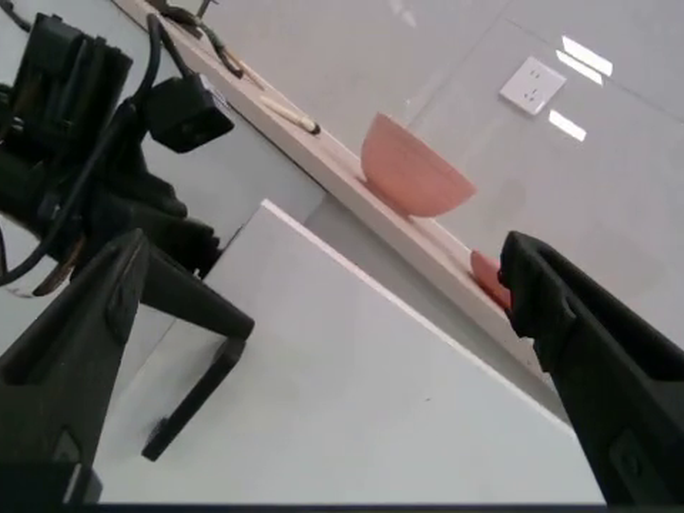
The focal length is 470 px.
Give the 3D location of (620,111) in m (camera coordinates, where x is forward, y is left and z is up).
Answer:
(0.892, -0.503, 0.263)

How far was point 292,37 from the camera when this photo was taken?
1.161m

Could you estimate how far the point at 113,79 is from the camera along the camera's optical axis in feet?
0.775

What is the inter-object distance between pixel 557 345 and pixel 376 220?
1.059 ft

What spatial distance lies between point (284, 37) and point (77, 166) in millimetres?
1067

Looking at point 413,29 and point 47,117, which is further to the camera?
point 413,29

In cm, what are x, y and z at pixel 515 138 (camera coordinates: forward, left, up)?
(95.8, -34.0, 23.3)

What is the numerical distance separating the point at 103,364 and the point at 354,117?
1064mm

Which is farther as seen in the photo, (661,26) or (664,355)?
(661,26)

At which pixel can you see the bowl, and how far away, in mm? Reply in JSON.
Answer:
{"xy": [415, 168], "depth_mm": 494}

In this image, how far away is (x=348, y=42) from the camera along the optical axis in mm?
1103

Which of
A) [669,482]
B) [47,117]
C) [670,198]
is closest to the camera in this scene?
[669,482]

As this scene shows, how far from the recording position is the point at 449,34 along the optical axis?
3.329 ft

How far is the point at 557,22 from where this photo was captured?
0.936 m

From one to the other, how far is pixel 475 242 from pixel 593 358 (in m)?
0.916

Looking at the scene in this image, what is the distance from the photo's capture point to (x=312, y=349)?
240 mm

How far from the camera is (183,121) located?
23.0 centimetres

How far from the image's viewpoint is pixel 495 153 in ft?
3.190

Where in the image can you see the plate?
[488, 274]
